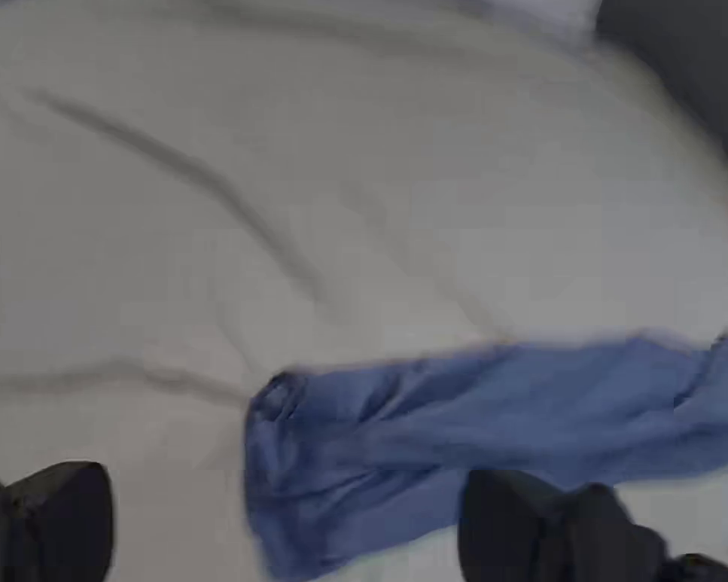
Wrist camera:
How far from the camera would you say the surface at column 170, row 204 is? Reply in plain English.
The depth is 410 millimetres.

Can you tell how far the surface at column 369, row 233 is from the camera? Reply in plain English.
437 millimetres.

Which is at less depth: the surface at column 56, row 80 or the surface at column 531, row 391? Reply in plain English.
Pretty sure it's the surface at column 531, row 391.

